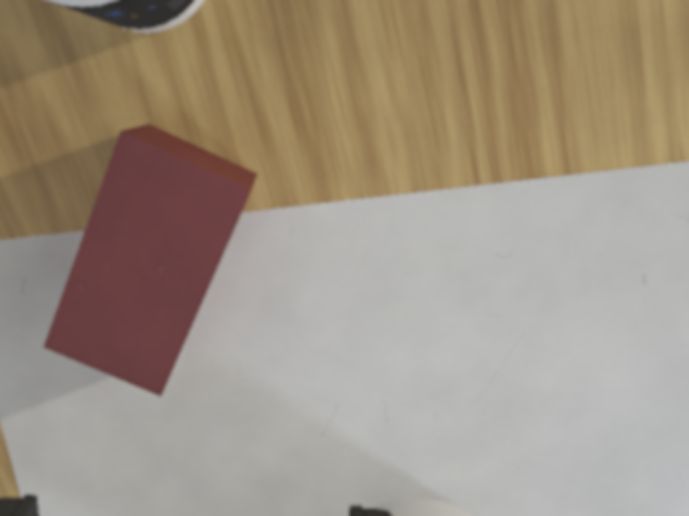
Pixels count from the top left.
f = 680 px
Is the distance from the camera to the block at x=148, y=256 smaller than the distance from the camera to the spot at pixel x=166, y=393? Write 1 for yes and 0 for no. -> 1
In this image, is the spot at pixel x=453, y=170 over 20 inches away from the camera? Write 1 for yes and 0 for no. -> 0
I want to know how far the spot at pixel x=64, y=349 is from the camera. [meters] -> 0.235 meters
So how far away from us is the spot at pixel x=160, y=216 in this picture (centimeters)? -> 22.7 centimeters
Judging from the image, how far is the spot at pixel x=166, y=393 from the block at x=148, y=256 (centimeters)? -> 8.8 centimeters
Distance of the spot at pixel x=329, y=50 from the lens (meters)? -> 0.267 meters
